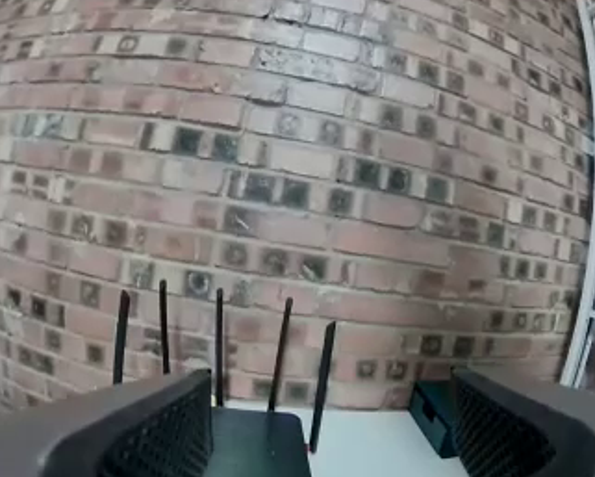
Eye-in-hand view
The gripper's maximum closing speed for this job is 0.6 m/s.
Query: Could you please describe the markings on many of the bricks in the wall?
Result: Dark, squarish patches
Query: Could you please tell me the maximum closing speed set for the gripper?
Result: 0.6 m/s
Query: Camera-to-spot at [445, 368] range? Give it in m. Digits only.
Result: 0.493
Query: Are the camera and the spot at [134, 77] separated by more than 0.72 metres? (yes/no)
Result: No
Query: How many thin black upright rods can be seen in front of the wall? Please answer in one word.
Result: Five
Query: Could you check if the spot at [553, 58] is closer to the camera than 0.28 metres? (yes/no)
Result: No
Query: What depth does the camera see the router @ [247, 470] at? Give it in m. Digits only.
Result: 0.273
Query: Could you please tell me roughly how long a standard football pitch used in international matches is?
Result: It is roughly 100 to 110 metres long.
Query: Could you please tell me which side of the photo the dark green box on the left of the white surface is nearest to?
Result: It's on the right, not the left
